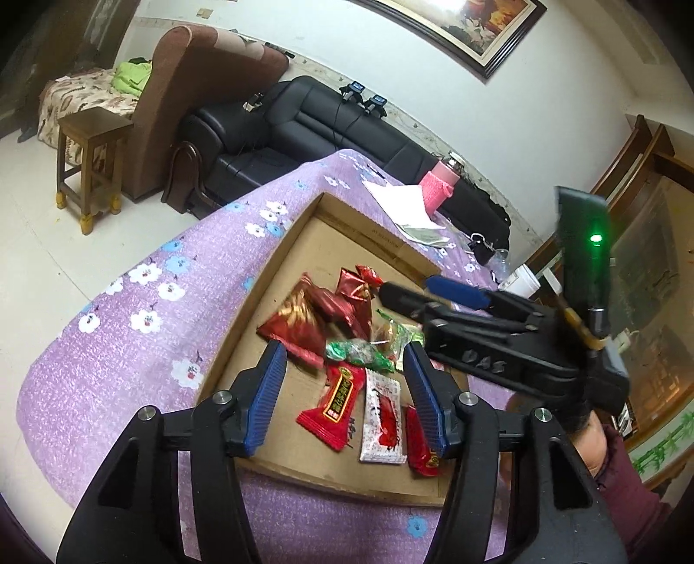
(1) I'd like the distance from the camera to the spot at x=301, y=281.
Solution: Roughly 20.0 centimetres
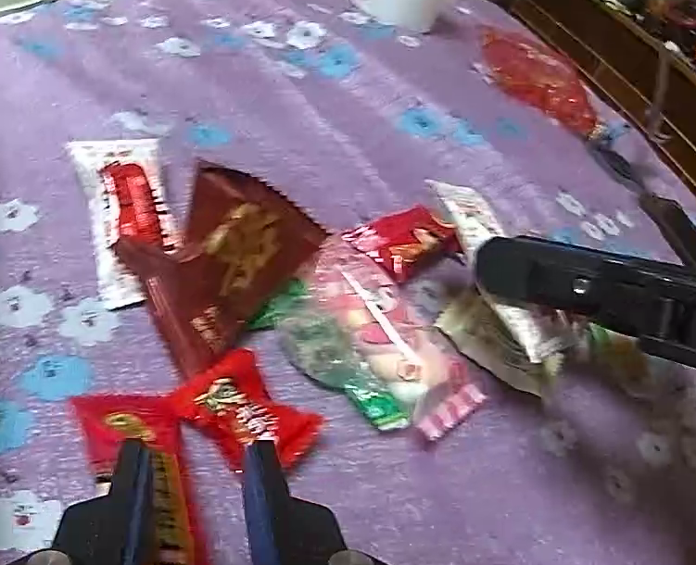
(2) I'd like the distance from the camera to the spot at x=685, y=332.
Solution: Roughly 12.2 centimetres
